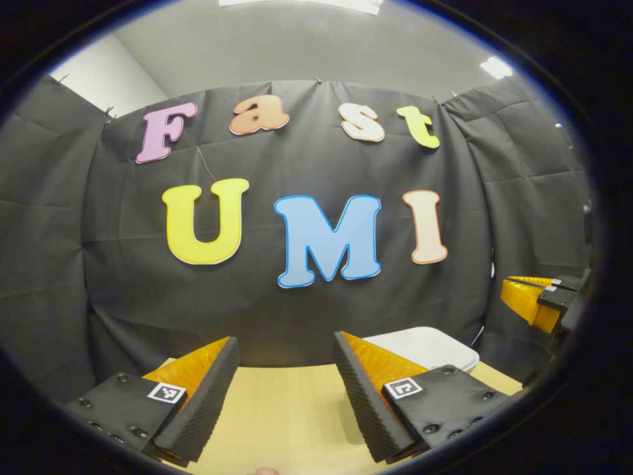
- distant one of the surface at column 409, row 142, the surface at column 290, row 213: the surface at column 409, row 142
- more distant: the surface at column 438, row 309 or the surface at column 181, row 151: the surface at column 438, row 309
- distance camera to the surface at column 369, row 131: 91 cm
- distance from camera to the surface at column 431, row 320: 85 cm
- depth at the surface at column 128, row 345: 56 cm
